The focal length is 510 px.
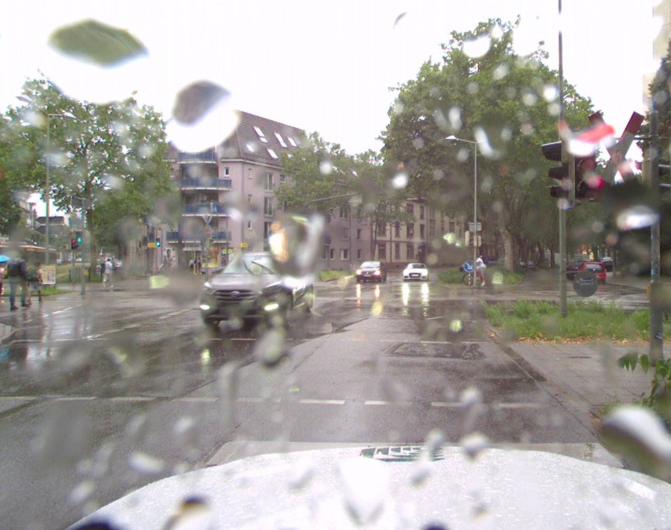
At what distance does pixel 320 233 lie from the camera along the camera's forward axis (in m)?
66.7

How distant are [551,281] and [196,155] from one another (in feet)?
170

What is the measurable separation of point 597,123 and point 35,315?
18.7 m

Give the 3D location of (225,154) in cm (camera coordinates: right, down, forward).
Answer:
(-1130, -1143, 5491)

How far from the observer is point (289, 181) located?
198ft

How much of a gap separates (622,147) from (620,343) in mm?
3531

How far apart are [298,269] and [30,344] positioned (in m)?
11.3

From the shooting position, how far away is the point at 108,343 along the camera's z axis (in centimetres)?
975

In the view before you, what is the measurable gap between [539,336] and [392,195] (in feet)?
180

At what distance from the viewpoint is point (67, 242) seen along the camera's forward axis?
35.9 m

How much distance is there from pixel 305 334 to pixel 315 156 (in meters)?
46.1

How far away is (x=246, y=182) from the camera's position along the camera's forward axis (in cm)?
5550

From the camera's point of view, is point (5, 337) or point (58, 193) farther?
point (58, 193)

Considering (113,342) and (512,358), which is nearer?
(512,358)

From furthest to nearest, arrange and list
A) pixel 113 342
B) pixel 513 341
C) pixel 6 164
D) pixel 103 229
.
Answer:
pixel 103 229 > pixel 6 164 > pixel 113 342 > pixel 513 341

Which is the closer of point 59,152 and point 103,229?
point 59,152

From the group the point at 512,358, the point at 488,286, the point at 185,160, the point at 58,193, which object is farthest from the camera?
the point at 185,160

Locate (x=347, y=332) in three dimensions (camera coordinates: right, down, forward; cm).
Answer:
(28, 131, 1001)

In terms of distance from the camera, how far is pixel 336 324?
35.9ft

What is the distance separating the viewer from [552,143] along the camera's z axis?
6.83 metres

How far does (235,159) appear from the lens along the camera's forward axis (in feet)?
179

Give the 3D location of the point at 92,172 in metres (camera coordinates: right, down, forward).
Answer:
(-19.06, -7.33, 42.78)

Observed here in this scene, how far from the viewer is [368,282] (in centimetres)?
3468
